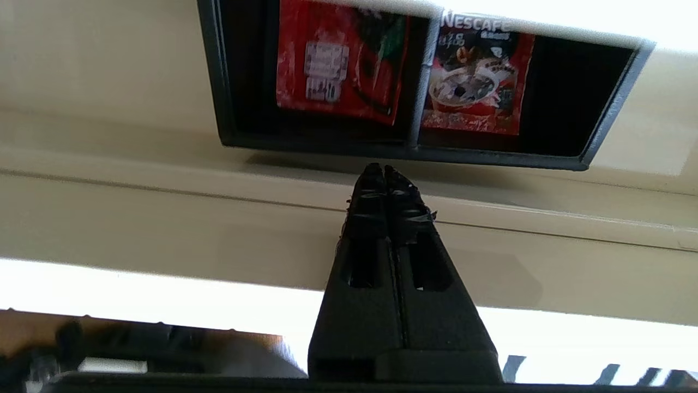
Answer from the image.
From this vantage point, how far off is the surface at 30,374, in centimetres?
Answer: 37.6 centimetres.
